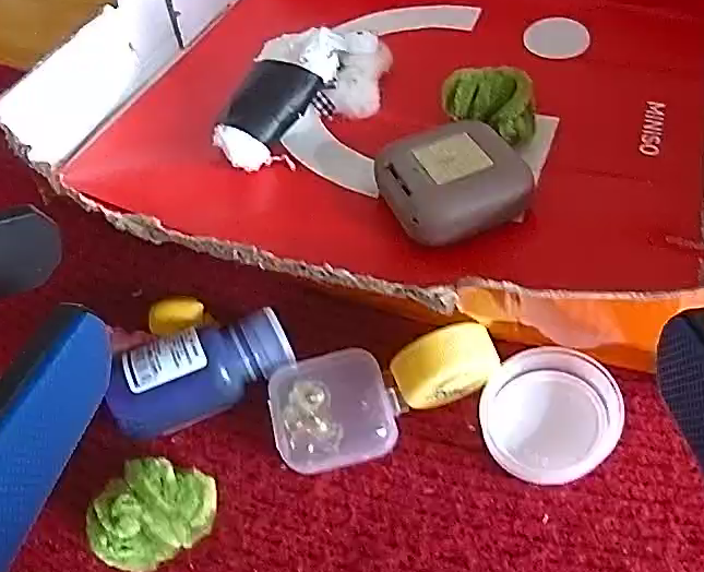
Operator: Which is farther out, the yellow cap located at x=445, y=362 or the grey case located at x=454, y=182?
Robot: the grey case
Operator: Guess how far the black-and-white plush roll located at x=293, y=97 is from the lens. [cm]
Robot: 25cm
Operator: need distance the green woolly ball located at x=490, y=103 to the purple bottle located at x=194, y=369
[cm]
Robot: 15cm
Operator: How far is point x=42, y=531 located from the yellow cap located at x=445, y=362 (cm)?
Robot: 14cm
